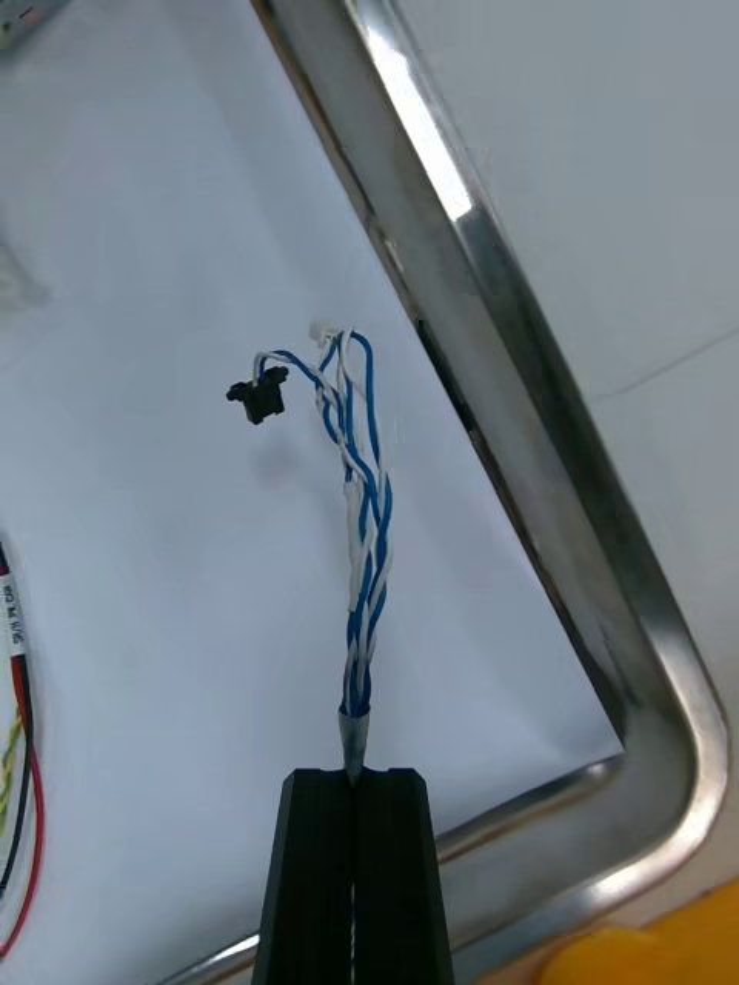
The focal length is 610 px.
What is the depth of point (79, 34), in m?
0.16
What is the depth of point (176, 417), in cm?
17.3
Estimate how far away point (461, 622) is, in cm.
18.3
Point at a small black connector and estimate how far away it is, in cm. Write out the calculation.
Pixel: (256, 393)
Endpoints: (255, 381), (271, 415)
Size in pixels = sqrt((271 - 255)**2 + (415 - 381)**2) = 38 px
Actual size ~ 1.0 cm
Distance from the camera = focal length * actual size / size in pixels = 610 * 1.0 / 38 = 16.1 cm
